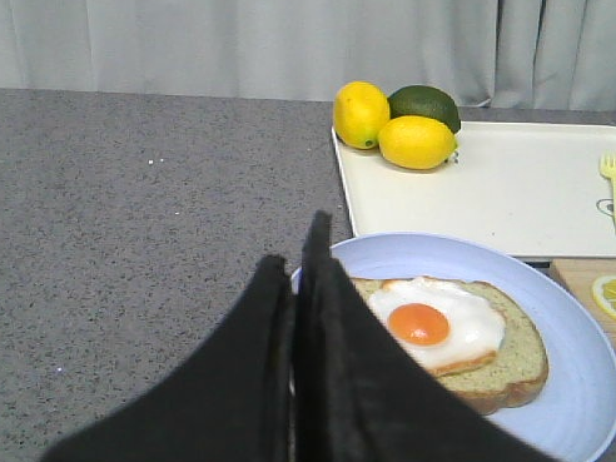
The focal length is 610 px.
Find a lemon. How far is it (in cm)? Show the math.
Location: (415, 142)
Endpoints: (379, 142), (456, 142)
Size in pixels = 456 - 379 = 77 px
Actual size ~ 8.1 cm
Depth = focal length * actual size / size in pixels = 610 * 8.1 / 77 = 64.2 cm
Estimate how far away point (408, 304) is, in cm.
43.5
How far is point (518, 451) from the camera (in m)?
0.061
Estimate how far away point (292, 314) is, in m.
0.113
